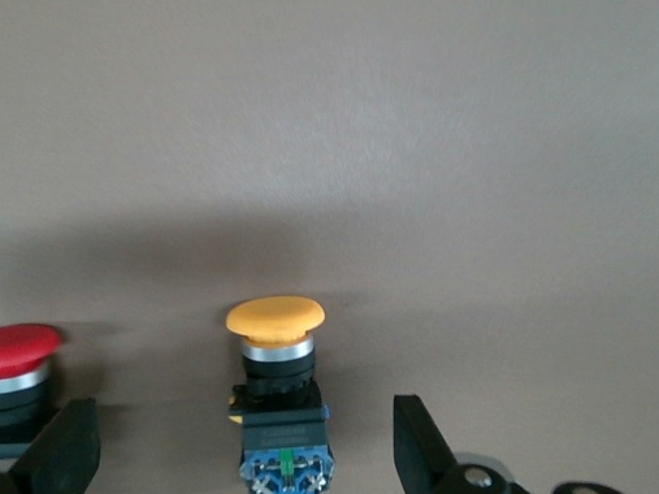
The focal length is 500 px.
Am I, at my fingertips, closer than 3.3cm to the yellow button near [271, 319]? (yes/no)
=> No.
